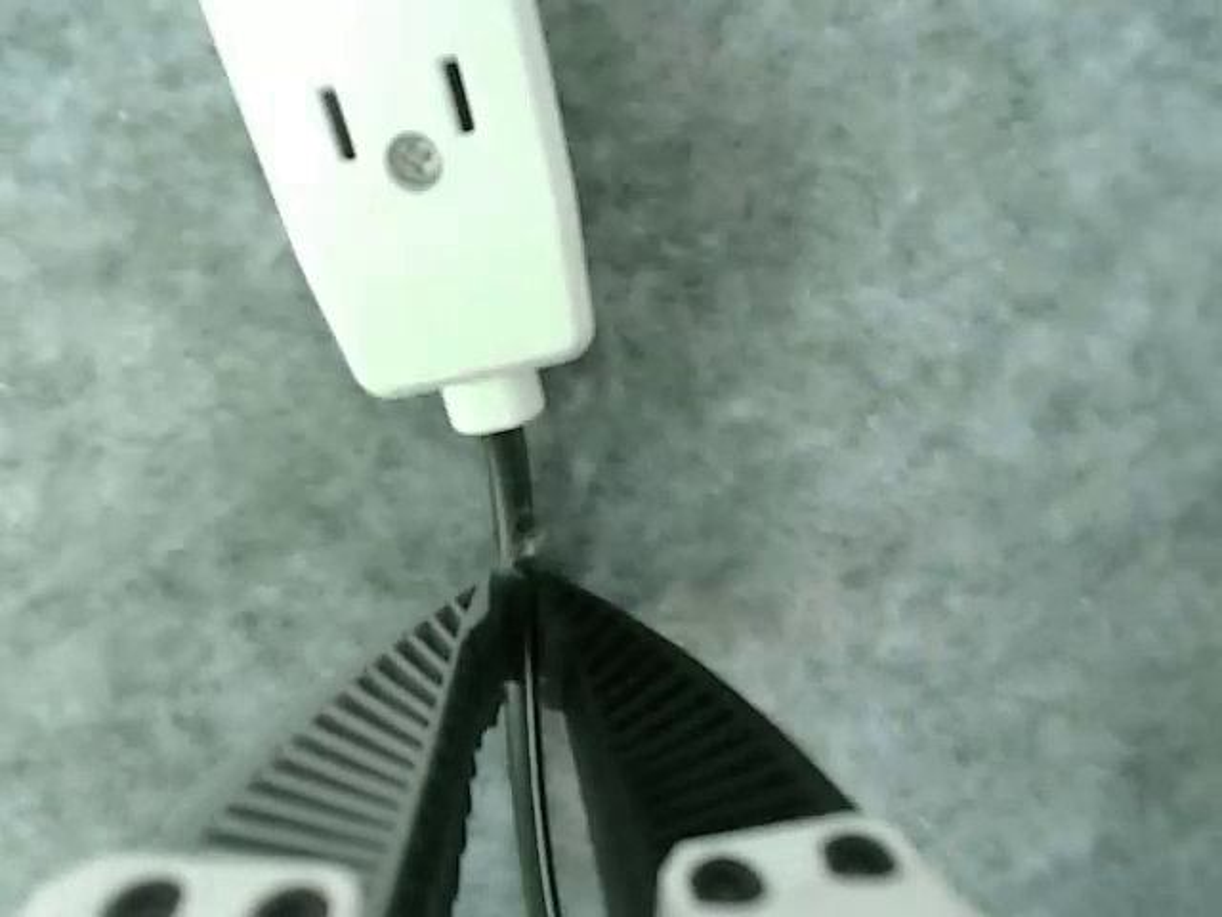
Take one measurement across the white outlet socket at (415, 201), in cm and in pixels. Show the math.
Real size ≈ 2.9 cm
Edges: (287, 228), (570, 170)
Size in the image = sqrt((570 - 287)^2 + (228 - 170)^2) = 289 px
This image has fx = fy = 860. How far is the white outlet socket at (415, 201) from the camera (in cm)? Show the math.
Distance = focal length * real size / size in the image = 860 * 2.9 / 289 = 8.6 cm
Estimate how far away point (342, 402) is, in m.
0.115
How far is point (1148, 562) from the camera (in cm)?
12.5
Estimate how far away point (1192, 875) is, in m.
0.136
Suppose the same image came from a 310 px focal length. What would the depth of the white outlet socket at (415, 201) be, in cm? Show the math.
Distance = focal length * real size / size in the image = 310 * 2.9 / 289 = 3.1 cm
